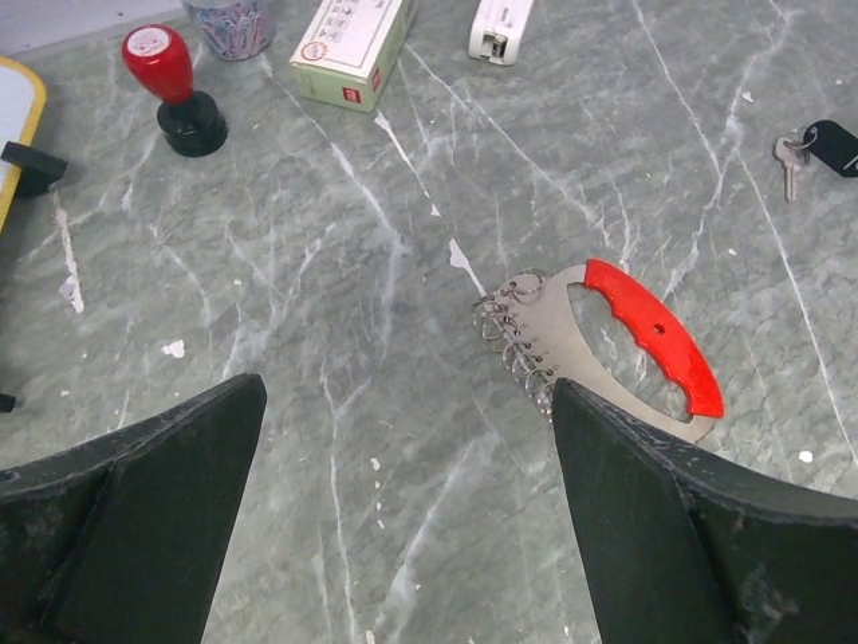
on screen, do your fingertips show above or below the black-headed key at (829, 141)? below
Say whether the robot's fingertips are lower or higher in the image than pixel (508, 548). higher
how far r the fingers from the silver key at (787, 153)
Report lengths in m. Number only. 0.365
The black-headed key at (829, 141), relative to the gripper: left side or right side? right
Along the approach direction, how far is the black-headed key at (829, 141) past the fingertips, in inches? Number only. 10.1
